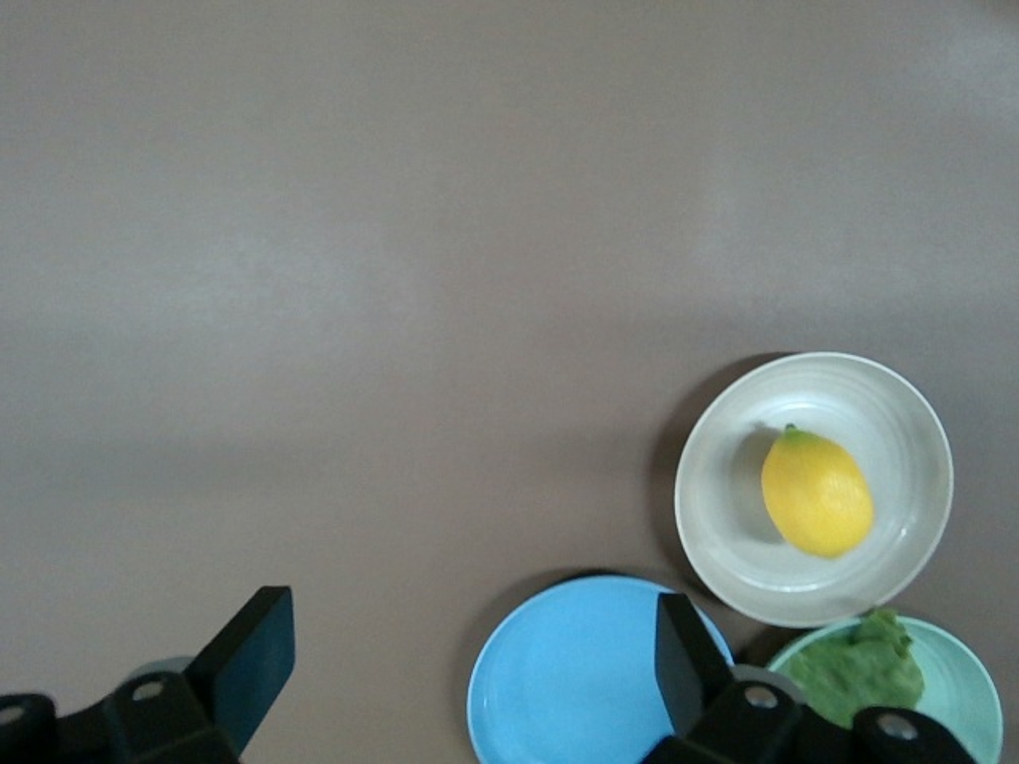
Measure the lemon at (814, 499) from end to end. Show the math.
Physical size ≈ 6.8 cm
Edges: (793, 543), (840, 448)
Size in pixels = √((840 - 793)² + (543 - 448)²) = 106 px
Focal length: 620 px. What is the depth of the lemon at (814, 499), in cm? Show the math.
Depth = focal length × physical size / size in pixels = 620 × 6.8 / 106 = 39.8 cm
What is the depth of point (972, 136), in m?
0.422
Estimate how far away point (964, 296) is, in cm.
43.5
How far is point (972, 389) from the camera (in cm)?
44.4
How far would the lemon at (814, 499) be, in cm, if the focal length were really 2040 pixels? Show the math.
Depth = focal length × physical size / size in pixels = 2040 × 6.8 / 106 = 130.9 cm
